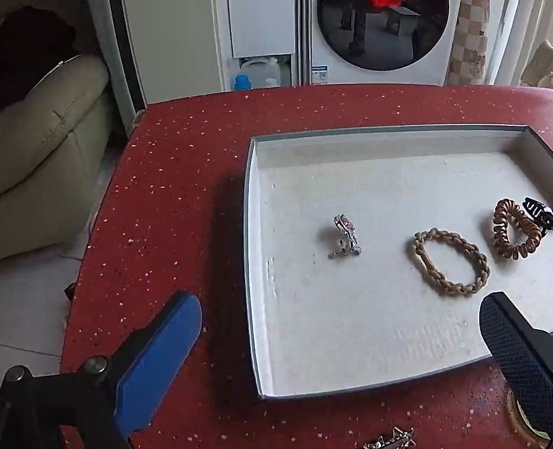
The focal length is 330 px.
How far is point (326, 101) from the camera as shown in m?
0.384

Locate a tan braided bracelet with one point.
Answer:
(449, 261)

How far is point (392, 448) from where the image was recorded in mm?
143

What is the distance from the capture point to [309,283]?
221 mm

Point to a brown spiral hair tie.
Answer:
(516, 229)

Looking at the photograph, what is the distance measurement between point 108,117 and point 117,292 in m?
0.922

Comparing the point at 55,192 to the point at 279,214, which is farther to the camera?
the point at 55,192

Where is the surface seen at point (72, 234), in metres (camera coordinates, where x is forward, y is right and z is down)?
(0.851, -0.604, 0.041)

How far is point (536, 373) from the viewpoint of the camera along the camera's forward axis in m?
0.058

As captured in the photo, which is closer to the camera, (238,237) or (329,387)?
(329,387)

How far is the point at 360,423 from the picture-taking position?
6.32 inches

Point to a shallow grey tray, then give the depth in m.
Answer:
(388,142), 0.284 m

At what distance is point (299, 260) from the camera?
0.772ft

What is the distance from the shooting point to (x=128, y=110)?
0.965 metres

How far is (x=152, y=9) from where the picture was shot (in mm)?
716

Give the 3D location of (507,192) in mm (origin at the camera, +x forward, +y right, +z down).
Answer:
(253, 210, -26)

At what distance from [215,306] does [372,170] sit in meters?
0.177

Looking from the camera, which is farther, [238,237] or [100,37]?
[100,37]

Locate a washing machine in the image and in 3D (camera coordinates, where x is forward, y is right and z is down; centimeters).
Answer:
[383,6], at (94.6, 34.6, -76.2)

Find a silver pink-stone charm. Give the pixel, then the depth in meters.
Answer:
(345, 235), 0.234 meters

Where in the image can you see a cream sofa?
(10, 151)

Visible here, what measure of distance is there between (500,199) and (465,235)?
2.45 inches

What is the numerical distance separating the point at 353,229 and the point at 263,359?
0.367ft
